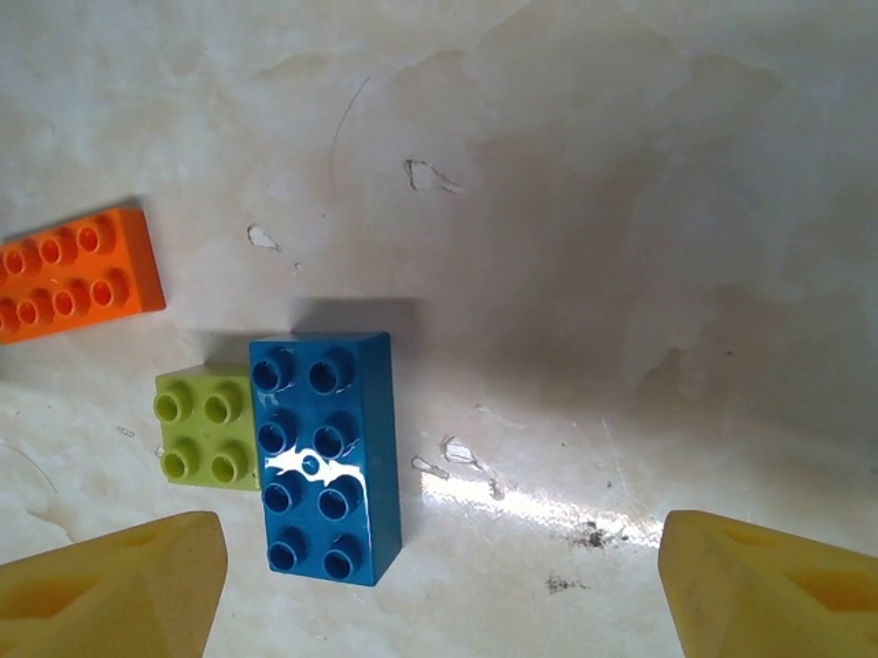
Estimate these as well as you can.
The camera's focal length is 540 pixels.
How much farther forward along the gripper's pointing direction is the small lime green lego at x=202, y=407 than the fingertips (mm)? around 50mm
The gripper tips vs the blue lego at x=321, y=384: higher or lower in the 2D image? lower
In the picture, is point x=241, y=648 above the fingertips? nope
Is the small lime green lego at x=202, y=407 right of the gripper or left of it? left
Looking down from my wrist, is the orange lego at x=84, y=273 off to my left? yep
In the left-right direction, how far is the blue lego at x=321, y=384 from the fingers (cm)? left by 2.9cm
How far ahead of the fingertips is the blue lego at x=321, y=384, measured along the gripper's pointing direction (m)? around 0.043m
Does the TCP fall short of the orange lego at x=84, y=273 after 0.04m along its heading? yep
